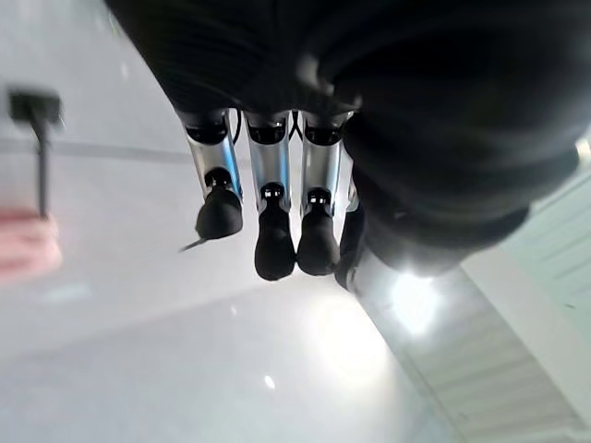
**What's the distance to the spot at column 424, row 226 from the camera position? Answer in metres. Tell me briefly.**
0.077 m.

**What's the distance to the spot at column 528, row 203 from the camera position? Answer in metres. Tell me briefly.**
0.065 m.

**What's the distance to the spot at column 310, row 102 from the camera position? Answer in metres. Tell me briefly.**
0.071 m.

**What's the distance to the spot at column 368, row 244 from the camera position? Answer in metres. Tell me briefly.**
0.097 m.

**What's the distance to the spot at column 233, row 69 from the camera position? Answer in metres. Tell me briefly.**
0.065 m.

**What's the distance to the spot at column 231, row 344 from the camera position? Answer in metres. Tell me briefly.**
1.086 m.

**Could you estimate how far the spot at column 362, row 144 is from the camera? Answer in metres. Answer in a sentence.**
The spot at column 362, row 144 sits about 0.071 m away.

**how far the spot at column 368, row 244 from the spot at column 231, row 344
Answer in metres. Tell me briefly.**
Best guess: 1.104 m.

